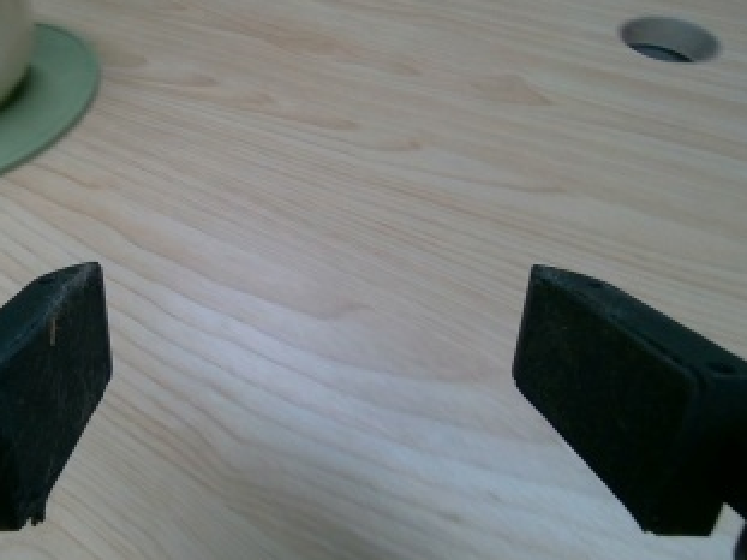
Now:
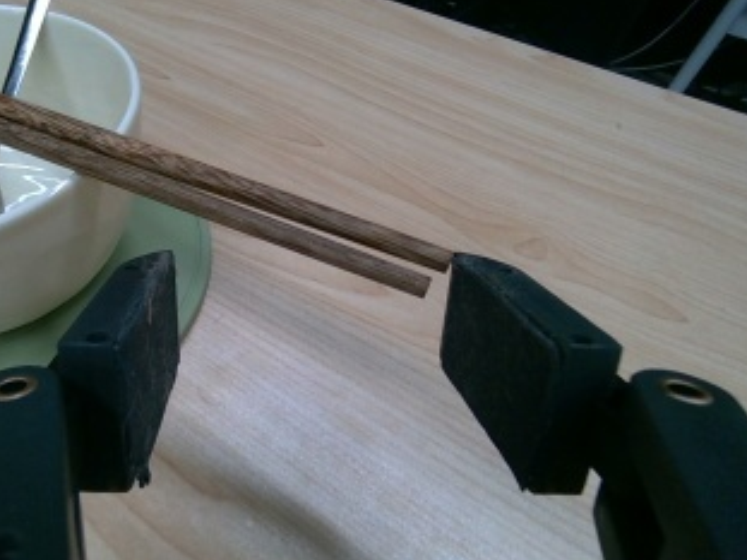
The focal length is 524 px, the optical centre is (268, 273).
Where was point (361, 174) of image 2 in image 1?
[210, 21]
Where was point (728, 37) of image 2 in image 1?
out of view
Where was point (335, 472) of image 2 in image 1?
[168, 169]
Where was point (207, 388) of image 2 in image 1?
[93, 141]
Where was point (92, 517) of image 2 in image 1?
[22, 203]
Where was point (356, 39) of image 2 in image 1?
out of view
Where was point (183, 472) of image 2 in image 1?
[76, 179]
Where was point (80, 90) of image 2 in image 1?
out of view
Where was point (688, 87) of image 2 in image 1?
out of view
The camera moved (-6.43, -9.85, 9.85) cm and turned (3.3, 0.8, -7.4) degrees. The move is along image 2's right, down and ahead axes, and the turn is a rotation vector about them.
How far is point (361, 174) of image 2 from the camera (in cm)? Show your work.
Same point in image 1: (210, 21)
Lens distortion: small
Without the rotation = (210, 21) rotated by (-3.3, -0.8, 7.4) degrees = (234, 51)
Disparity in x = 234 - 361 = -127 px
Pixels from centre = 234 - 268 = -34 px
Depth = (focal length · move right - pixels from centre · move ahead) / disparity = (524 · (-6.43) - (-34) · 9.85) / (-127) = (-3369.32 - (-334.9)) / (-127) = -3034.42 / (-127) = 23.9 cm
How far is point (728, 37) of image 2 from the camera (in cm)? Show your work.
Same point in image 1: out of view, so can't triangulate
Depth by eye ≈ 125.2 cm
